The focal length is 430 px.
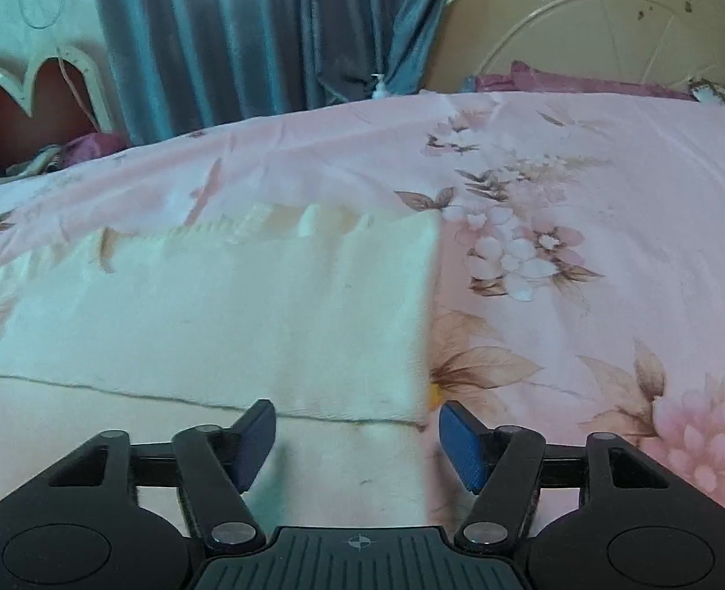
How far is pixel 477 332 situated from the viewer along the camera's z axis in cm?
22.9

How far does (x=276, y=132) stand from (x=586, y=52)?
1525 millimetres

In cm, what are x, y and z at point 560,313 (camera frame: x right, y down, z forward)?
(11.5, 1.1, 23.0)

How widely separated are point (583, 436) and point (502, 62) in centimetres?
158.5

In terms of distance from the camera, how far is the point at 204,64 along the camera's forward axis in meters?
1.315

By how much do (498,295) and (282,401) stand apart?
140mm

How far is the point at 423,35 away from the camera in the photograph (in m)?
1.278

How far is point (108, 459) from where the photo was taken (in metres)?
0.073

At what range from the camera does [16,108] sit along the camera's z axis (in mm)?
1288

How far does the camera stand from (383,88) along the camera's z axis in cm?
135.2

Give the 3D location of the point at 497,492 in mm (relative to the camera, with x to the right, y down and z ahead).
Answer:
(24, 35, 68)

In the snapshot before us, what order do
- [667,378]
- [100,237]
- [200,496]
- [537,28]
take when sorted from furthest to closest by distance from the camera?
[537,28] > [100,237] > [667,378] > [200,496]

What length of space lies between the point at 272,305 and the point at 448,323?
103 millimetres

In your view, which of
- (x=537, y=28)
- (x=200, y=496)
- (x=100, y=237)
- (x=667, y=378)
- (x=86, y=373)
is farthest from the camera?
(x=537, y=28)

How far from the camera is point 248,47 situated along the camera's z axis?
130.5 centimetres

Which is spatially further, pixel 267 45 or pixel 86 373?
pixel 267 45

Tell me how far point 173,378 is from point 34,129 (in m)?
1.930

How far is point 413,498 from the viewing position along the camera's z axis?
0.159 m

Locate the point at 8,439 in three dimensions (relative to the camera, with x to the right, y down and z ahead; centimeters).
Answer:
(-21.7, 8.7, 18.4)

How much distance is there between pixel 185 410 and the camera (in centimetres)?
19.9

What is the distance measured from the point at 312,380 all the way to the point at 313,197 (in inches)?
7.27

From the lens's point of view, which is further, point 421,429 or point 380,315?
point 380,315

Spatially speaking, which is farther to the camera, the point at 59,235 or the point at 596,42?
the point at 596,42
